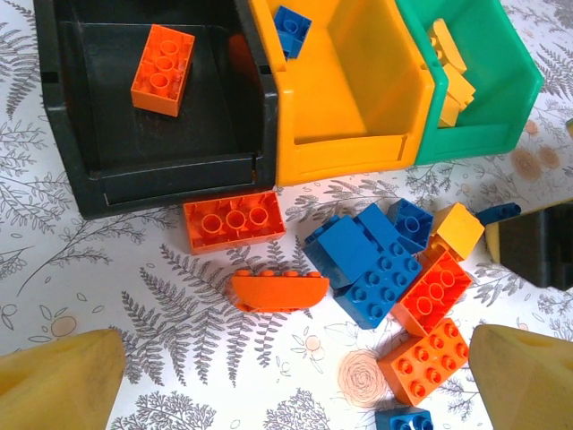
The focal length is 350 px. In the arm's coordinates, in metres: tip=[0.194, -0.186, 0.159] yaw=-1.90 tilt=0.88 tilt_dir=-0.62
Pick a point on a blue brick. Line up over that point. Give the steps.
Blue brick: at (292, 27)
Going straight down, the gripper lands at: (222, 350)
Gap right in the image ≈ 0.041 m
Gap up in the image ≈ 0.263 m
Image right, in the arm's axes = (cos(yaw), sin(yaw)) = (cos(-1.90), sin(-1.90)) = (-0.323, -0.946)
Image up, in the arm's axes = (-sin(yaw), cos(yaw)) = (0.946, -0.323)
Move = gap right × image right + gap up × image up = 0.041 × (-0.323, -0.946) + 0.263 × (0.946, -0.323) = (0.236, -0.124) m
Target = tip + move = (0.194, -0.186) + (0.236, -0.124) = (0.430, -0.310) m
Distance to move = √(0.236² + (-0.124)²) = 0.267 m
Lined up to begin with (within 0.02 m)? 0.267 ≥ 0.02, so no
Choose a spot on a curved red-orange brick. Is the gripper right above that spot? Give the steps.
Curved red-orange brick: at (277, 289)
Going straight down, the gripper lands at: (222, 350)
Gap right in the image ≈ 0.028 m
Gap up in the image ≈ 0.035 m
Image right, in the arm's axes = (cos(yaw), sin(yaw)) = (cos(-1.90), sin(-1.90)) = (-0.323, -0.946)
Image up, in the arm's axes = (-sin(yaw), cos(yaw)) = (0.946, -0.323)
Move = gap right × image right + gap up × image up = 0.028 × (-0.323, -0.946) + 0.035 × (0.946, -0.323) = (0.024, -0.038) m
Target = tip + move = (0.194, -0.186) + (0.024, -0.038) = (0.218, -0.224) m
Distance to move = √(0.024² + (-0.038)²) = 0.045 m
Lined up (within 0.02 m)? 0.045 ≥ 0.02, so no
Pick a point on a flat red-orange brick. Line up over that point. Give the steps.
Flat red-orange brick: at (235, 220)
Going straight down, the gripper lands at: (222, 350)
Gap right in the image ≈ 0.002 m
Gap up in the image ≈ 0.082 m
Image right, in the arm's axes = (cos(yaw), sin(yaw)) = (cos(-1.90), sin(-1.90)) = (-0.323, -0.946)
Image up, in the arm's axes = (-sin(yaw), cos(yaw)) = (0.946, -0.323)
Move = gap right × image right + gap up × image up = 0.002 × (-0.323, -0.946) + 0.082 × (0.946, -0.323) = (0.077, -0.028) m
Target = tip + move = (0.194, -0.186) + (0.077, -0.028) = (0.271, -0.214) m
Distance to move = √(0.077² + (-0.028)²) = 0.082 m
Lined up to begin with (within 0.02 m)? 0.082 ≥ 0.02, so no
